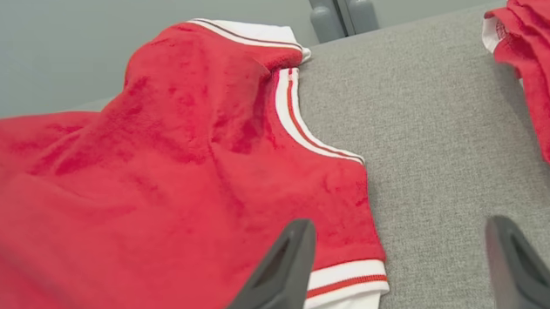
**What is the distance between the camera and pixel x=223, y=97 (centimeters)?**
about 30.0 cm

**Pixel x=286, y=197 closer than pixel x=311, y=143? Reply YES or NO.**
YES

**Along the viewing direction, how far away is pixel x=136, y=90 (centimeters)?**
about 34.9 cm

**am i right that pixel x=487, y=36 is further from camera than pixel x=432, y=245
Reply YES or NO.**
YES

**Pixel x=397, y=162 is how far from the camera (centimeters)?**
about 25.3 cm

